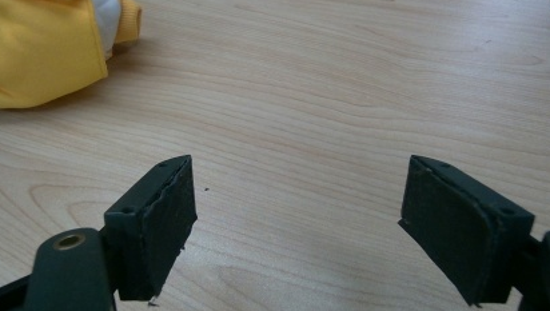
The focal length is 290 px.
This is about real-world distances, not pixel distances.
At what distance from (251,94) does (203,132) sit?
4.5 centimetres

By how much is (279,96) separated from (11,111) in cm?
18.3

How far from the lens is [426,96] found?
194 mm

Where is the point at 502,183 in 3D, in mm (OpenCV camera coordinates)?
(120, 15, 153)

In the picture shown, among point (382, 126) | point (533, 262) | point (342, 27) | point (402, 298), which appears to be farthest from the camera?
point (342, 27)

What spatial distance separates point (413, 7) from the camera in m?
0.265

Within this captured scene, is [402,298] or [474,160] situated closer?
[402,298]

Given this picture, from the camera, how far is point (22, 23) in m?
0.155

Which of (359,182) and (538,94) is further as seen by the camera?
(538,94)

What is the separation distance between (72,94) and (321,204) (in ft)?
0.625

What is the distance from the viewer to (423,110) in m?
0.186

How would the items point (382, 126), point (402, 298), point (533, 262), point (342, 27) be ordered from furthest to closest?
point (342, 27) → point (382, 126) → point (402, 298) → point (533, 262)

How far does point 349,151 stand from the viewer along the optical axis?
16.8cm

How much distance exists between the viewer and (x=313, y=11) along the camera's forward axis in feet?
0.870

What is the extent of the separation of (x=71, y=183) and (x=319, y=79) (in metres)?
0.168

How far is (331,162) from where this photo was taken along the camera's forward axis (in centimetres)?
16.4

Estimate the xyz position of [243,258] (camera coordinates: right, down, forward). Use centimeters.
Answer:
(-1.4, 4.7, 13.3)

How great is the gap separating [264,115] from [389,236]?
10.1cm

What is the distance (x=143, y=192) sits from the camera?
66 millimetres

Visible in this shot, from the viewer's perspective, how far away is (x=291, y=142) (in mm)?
173

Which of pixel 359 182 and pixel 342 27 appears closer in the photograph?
pixel 359 182

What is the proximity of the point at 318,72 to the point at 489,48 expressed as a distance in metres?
0.137

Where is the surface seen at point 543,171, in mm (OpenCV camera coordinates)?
(145, 9, 157)
